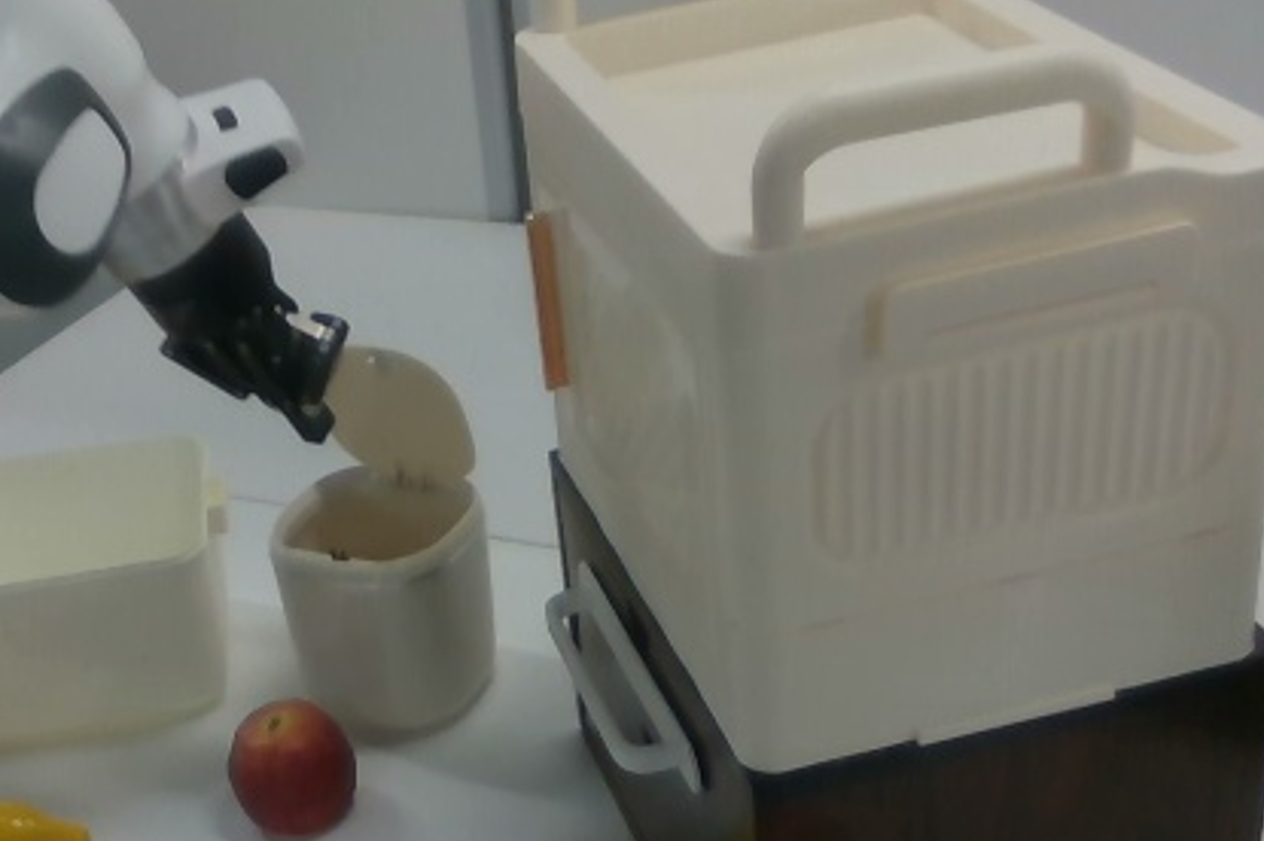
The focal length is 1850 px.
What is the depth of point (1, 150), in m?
0.824
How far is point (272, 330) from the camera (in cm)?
102.0
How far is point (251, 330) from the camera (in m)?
1.028
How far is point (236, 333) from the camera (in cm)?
103.7
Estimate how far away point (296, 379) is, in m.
1.077
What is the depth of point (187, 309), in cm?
98.8
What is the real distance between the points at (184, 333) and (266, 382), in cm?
7.1
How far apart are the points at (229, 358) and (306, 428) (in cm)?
7.3
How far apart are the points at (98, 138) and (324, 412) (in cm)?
27.5
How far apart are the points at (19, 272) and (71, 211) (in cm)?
3.8
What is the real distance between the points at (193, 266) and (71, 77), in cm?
13.6
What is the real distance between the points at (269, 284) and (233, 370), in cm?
7.3
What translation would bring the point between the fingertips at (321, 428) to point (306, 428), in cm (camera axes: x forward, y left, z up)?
-1.7, 0.8, -0.2
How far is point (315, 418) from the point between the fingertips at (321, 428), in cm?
2.3
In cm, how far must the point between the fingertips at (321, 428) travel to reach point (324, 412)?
2.3
